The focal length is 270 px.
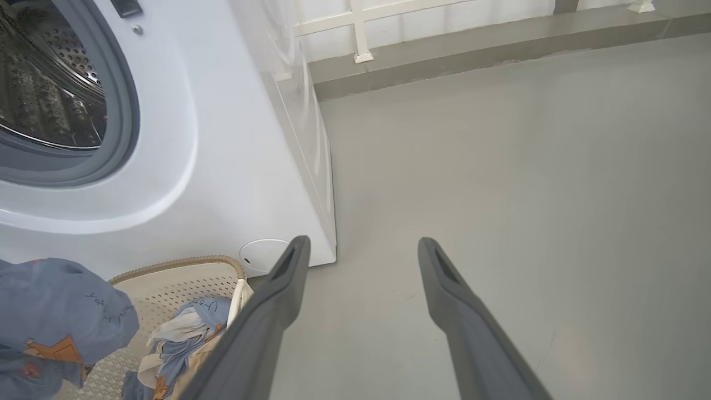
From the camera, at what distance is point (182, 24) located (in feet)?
0.749

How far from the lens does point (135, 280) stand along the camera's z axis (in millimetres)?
441

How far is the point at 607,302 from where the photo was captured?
38.8 centimetres

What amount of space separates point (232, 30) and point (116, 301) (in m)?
0.285

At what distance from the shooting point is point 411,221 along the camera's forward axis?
561 mm

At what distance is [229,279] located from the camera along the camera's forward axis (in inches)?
17.77

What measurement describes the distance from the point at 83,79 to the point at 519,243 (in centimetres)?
88.4

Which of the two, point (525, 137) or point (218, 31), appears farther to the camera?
point (525, 137)

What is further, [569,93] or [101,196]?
[569,93]

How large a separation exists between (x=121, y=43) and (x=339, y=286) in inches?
16.94

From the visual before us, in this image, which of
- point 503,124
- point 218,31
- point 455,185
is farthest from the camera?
point 503,124

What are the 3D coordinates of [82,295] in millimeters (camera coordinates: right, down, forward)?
(-261, 94, 257)

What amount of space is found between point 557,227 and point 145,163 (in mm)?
648

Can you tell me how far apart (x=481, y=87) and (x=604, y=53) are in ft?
1.467

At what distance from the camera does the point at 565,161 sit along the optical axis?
1.940 ft

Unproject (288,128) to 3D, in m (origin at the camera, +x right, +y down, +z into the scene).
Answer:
(-0.077, -0.084, 0.329)

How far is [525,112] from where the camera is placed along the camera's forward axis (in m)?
0.741

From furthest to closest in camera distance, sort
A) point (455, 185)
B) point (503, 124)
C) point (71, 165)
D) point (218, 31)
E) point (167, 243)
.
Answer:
point (503, 124)
point (455, 185)
point (167, 243)
point (71, 165)
point (218, 31)

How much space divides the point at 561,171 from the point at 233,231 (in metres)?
0.649

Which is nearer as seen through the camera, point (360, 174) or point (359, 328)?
point (359, 328)

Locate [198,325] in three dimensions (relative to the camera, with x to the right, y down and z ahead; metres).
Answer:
(-0.244, 0.199, 0.431)

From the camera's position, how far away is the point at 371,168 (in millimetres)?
701

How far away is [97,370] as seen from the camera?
39.2 centimetres
